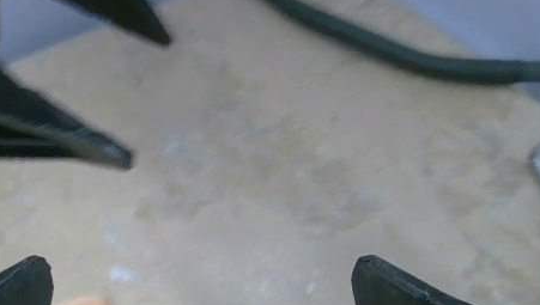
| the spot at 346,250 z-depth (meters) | 0.451 |
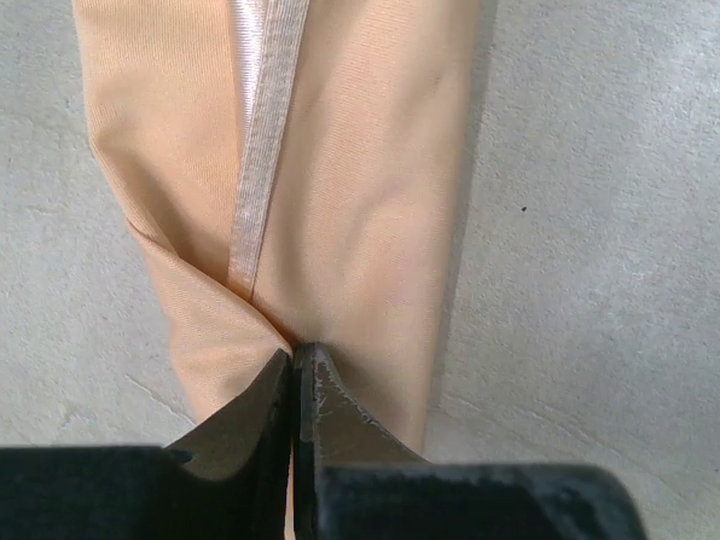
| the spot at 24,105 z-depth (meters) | 0.152 |
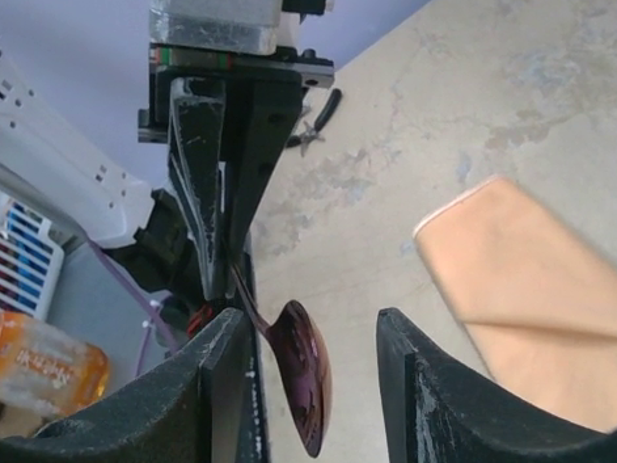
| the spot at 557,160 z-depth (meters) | 0.468 |
